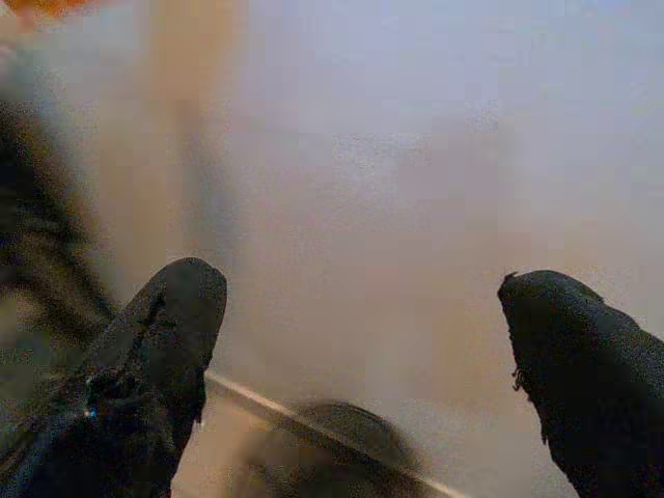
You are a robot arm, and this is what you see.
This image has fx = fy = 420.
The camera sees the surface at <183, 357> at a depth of 2.8 in.
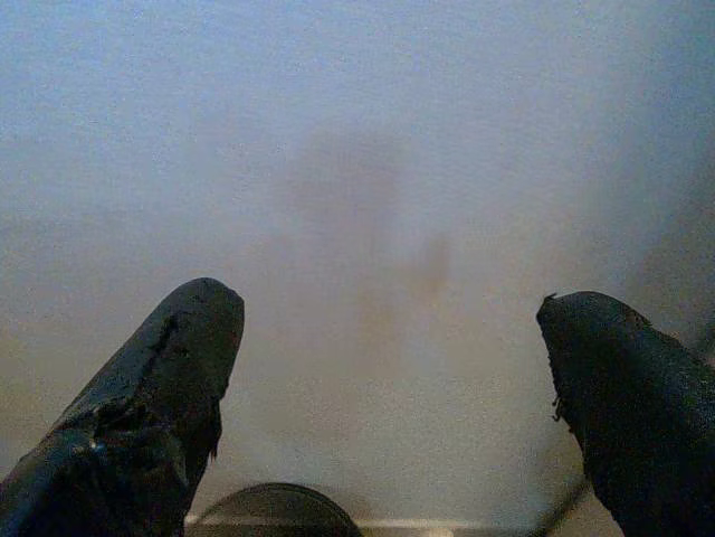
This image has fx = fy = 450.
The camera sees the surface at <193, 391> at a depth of 2.8 in.
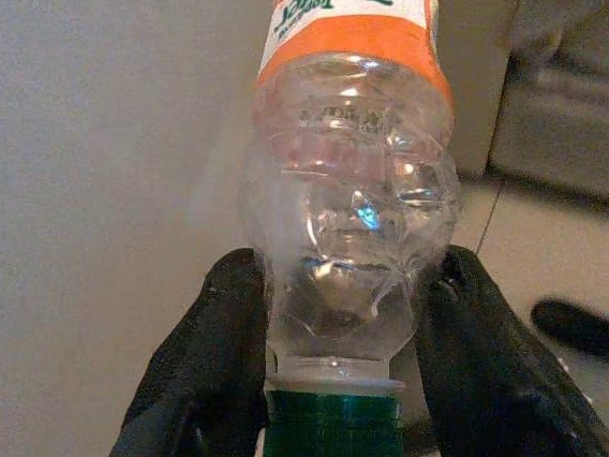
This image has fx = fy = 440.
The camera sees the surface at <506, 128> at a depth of 25.0 in.
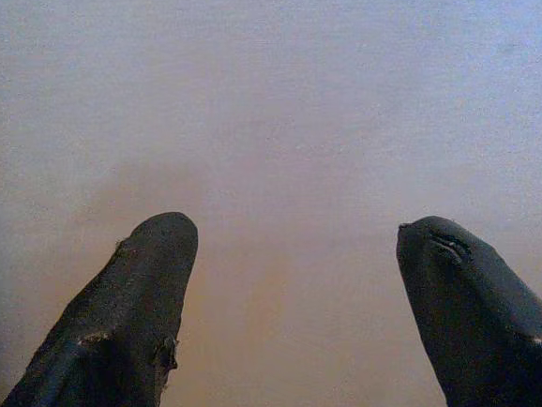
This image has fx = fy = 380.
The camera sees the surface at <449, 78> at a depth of 7.4 in.
